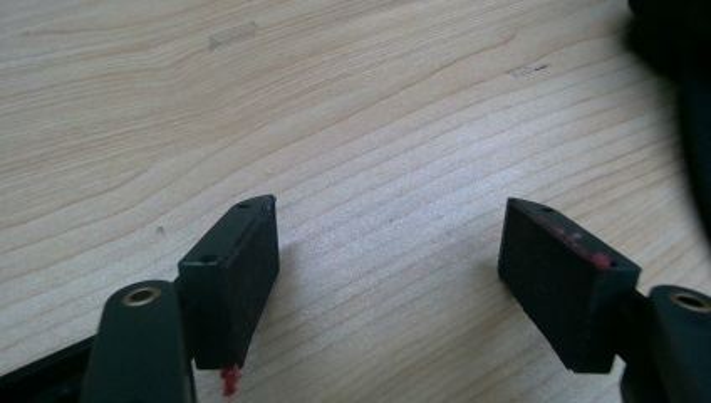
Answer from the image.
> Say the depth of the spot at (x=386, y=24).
16.4 centimetres
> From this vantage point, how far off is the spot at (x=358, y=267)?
10.8 centimetres
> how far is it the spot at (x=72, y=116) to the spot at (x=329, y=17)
11.2 centimetres
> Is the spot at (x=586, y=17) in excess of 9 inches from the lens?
no
